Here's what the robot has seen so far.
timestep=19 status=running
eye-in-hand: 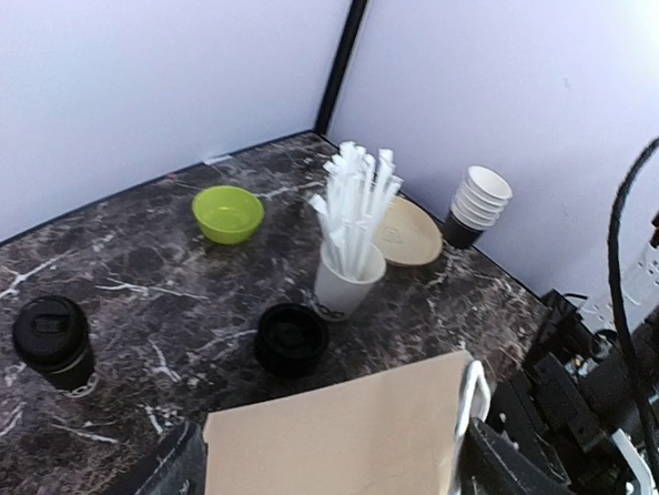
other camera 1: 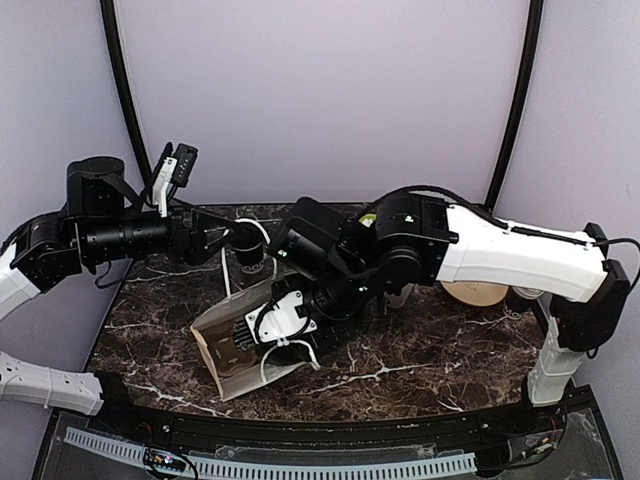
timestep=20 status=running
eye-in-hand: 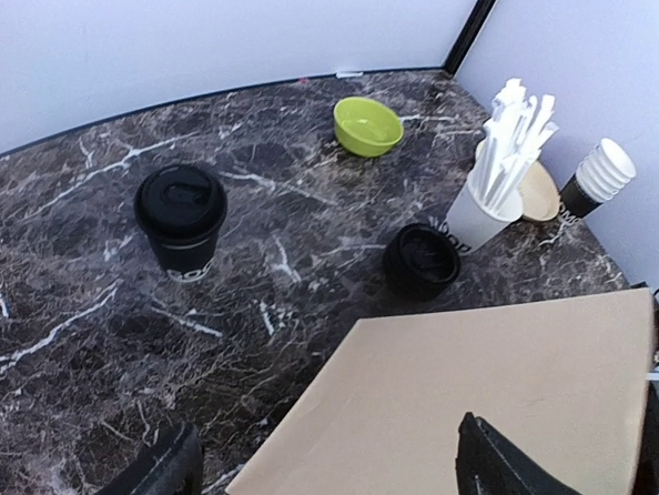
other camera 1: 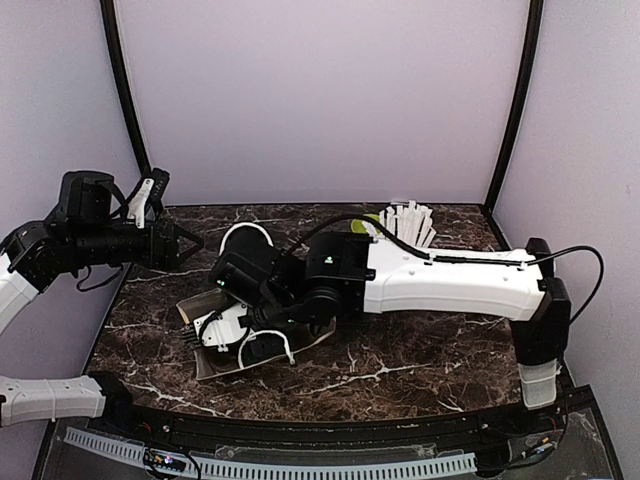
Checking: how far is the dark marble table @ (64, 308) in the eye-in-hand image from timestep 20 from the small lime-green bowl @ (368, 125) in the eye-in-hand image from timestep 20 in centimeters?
51.8 centimetres
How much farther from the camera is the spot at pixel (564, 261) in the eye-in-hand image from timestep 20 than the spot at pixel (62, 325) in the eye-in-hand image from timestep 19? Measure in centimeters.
29.4 centimetres
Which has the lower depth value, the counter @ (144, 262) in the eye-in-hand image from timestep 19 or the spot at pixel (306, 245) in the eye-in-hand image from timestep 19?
the counter @ (144, 262) in the eye-in-hand image from timestep 19
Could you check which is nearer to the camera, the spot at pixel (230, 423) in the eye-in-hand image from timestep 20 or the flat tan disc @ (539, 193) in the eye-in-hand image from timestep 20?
the spot at pixel (230, 423) in the eye-in-hand image from timestep 20
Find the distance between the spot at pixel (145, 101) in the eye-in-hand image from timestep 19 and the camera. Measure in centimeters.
57.2 centimetres
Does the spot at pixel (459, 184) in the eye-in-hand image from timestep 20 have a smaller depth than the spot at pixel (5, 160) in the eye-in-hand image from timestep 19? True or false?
false
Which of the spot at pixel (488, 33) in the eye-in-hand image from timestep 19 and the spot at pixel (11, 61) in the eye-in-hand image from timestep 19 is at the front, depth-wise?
the spot at pixel (11, 61) in the eye-in-hand image from timestep 19
